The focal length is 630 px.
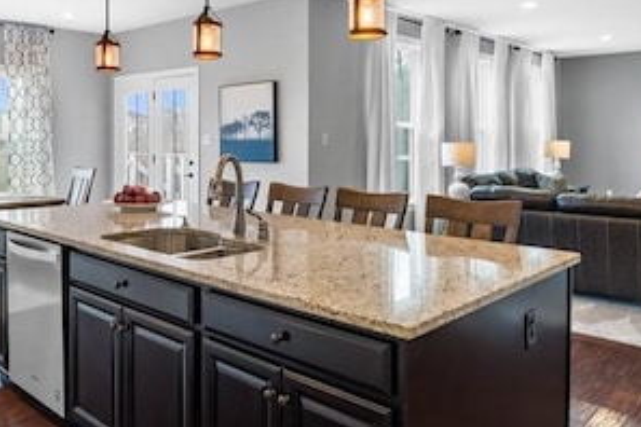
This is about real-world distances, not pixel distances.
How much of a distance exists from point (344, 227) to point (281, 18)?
11.5 feet

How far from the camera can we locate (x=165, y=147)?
24.3 ft

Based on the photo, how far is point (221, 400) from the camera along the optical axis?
2080 mm

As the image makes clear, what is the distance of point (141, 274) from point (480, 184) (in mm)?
5453

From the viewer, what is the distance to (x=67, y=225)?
3.00 metres

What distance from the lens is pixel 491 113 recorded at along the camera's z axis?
881 centimetres

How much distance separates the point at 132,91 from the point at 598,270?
5494mm

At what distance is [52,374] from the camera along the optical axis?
2870 mm

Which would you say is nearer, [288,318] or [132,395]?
[288,318]

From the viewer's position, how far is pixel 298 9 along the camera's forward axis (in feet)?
18.9

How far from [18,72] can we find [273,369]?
643 centimetres

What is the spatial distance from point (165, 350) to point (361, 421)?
2.74 feet

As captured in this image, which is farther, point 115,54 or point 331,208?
point 331,208

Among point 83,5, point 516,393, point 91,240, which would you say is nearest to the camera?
point 516,393

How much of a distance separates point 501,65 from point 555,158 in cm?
190

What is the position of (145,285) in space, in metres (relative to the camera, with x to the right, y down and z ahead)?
(-0.64, 0.26, 2.30)

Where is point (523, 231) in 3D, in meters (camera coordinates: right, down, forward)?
(1.70, 0.12, 5.70)

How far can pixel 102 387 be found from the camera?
259 centimetres

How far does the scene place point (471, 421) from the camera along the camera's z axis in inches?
76.4

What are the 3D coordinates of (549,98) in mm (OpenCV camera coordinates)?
(3600, -1891, 10382)

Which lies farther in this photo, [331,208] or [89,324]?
[331,208]

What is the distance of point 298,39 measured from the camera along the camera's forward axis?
19.1ft

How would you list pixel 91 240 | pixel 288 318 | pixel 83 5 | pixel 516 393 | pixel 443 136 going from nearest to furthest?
pixel 288 318
pixel 516 393
pixel 91 240
pixel 83 5
pixel 443 136
